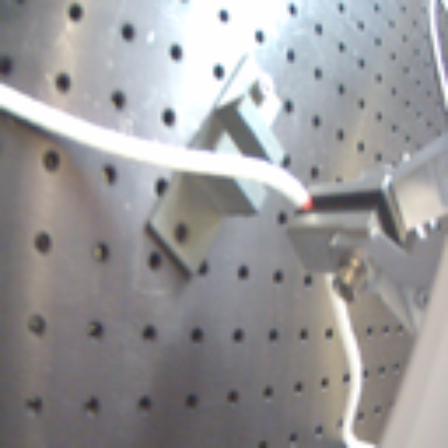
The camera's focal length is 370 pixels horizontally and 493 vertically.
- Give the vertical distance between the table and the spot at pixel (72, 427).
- Its height is 0.000 meters.
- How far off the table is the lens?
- The camera is at 0.146 meters.
